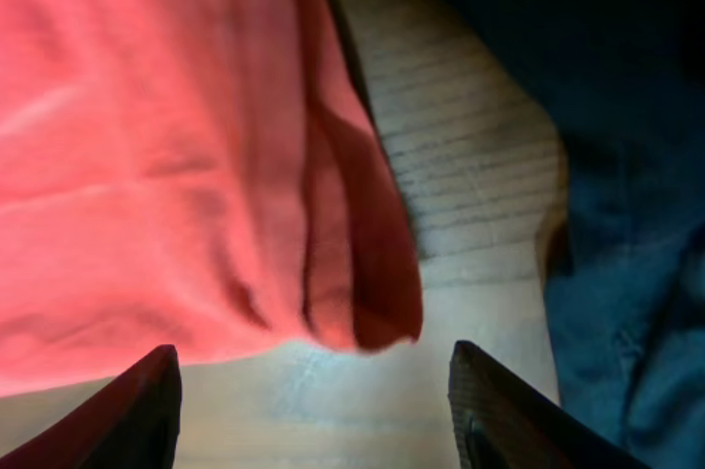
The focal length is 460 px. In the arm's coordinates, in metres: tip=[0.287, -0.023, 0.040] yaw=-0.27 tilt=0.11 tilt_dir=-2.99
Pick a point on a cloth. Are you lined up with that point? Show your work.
Cloth: at (630, 38)
Where the gripper would land: (326, 266)
Gap right in the image ≈ 0.058 m
Gap up in the image ≈ 0.064 m
Image right, in the arm's axes = (cos(yaw), sin(yaw)) = (cos(-0.27), sin(-0.27)) = (0.964, -0.267)
Image up, in the arm's axes = (-sin(yaw), cos(yaw)) = (0.267, 0.964)
Move = gap right * image right + gap up * image up = 0.058 * (0.964, -0.267) + 0.064 * (0.267, 0.964) = (0.073, 0.046) m
Target = tip + move = (0.287, -0.023) + (0.073, 0.046) = (0.360, 0.023) m
Length of the move = sqrt(0.073^2 + 0.046^2) = 0.086 m
Lined up (within 0.02 m)? 0.086 >= 0.02, so no
